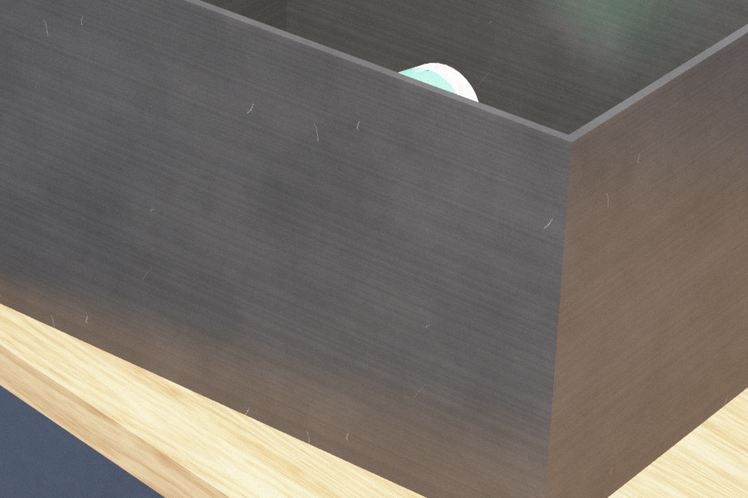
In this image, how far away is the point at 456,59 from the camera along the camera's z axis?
5.664ft

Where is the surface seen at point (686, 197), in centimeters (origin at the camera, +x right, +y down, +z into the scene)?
(15.0, -2.5, 141.6)

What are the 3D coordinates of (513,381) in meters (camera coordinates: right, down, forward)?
(0.065, 0.062, 1.383)

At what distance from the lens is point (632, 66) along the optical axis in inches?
64.90

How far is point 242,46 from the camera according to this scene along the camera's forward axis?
1.41 meters

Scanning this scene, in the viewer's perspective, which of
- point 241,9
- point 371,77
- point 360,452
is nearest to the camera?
point 371,77

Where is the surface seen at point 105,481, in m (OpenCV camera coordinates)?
(-0.266, 0.230, 2.931)

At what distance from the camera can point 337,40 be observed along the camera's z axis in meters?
1.78

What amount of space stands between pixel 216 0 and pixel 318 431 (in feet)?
1.16

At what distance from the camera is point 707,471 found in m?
1.48

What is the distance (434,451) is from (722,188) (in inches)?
7.50

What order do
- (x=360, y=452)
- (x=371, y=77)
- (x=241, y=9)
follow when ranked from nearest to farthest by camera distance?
(x=371, y=77) → (x=360, y=452) → (x=241, y=9)

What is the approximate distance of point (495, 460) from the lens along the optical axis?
4.627ft

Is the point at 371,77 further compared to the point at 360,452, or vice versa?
the point at 360,452

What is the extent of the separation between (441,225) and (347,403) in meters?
0.13

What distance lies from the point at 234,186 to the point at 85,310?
0.487 ft

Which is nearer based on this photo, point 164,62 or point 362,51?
point 164,62

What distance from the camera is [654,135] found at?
1367 millimetres

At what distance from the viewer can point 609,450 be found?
1439 millimetres

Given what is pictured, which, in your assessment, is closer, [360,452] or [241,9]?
[360,452]

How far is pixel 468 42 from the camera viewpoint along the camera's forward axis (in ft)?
5.63

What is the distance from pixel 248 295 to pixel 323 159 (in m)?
0.10

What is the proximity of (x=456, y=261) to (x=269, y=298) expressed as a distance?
0.13 metres
